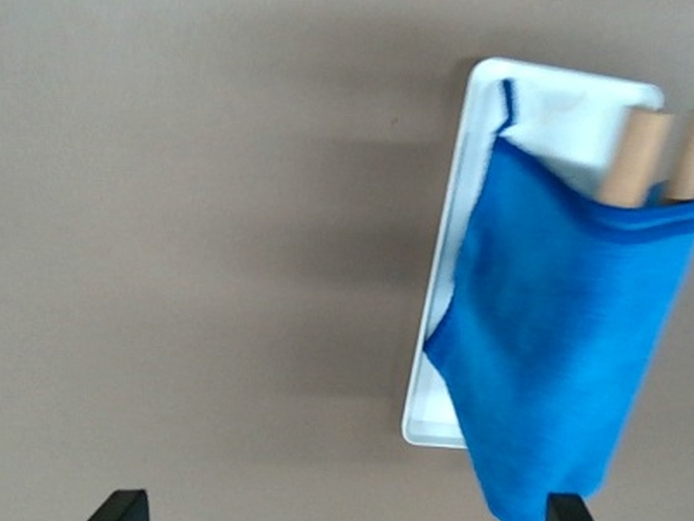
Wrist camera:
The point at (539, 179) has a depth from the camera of 28.7 centimetres.
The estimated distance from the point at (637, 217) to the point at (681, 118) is 16.3 centimetres.
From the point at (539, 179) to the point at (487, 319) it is 7.5 centimetres.
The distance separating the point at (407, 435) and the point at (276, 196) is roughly 17.7 centimetres.
